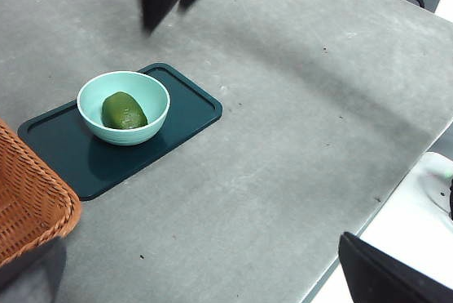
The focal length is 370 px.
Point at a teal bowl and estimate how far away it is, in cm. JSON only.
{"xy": [93, 112], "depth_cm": 51.8}
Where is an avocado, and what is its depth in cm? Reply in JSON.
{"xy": [124, 112], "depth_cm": 50.1}
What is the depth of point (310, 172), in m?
0.518
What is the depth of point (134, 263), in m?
0.407
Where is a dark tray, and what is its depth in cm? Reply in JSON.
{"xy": [189, 110], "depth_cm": 57.5}
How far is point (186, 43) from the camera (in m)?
0.698
